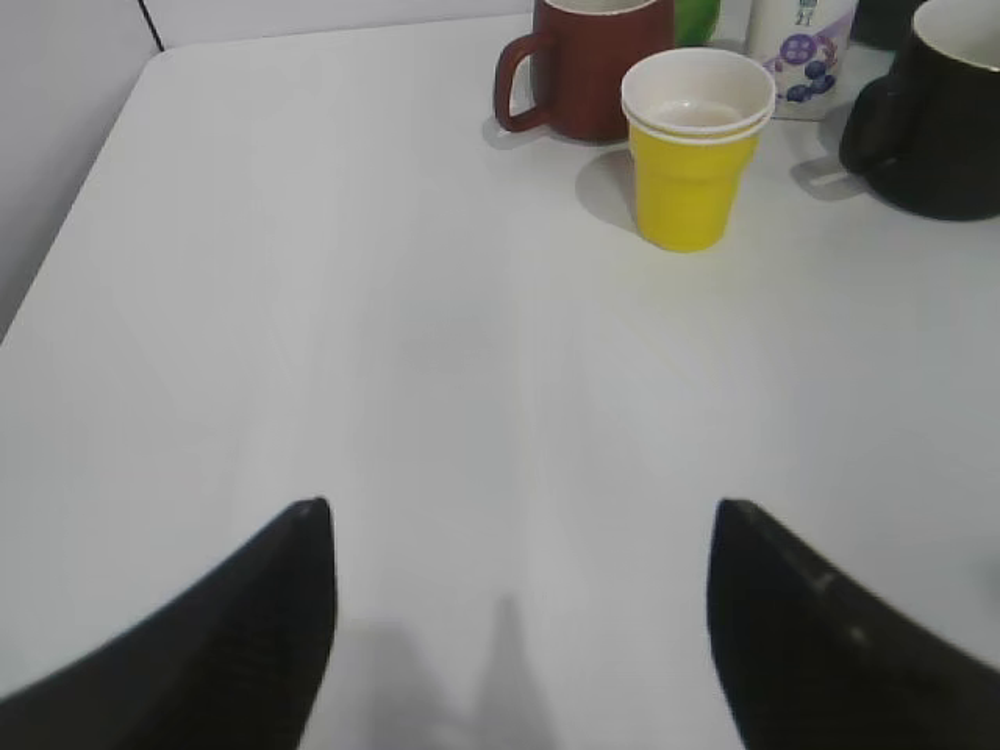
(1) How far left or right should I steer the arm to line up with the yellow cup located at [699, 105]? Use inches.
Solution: 3.9 in to the right
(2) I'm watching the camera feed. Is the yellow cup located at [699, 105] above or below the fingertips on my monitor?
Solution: above
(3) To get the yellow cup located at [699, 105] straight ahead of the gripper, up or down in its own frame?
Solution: up
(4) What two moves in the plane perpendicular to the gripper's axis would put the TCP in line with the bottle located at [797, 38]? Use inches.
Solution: 6.5 in to the right and 3.3 in up
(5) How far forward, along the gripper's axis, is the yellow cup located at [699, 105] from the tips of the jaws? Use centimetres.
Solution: 32.2 cm
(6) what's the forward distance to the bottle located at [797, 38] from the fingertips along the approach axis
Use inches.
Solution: 15.0 in
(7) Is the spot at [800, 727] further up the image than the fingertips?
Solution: no
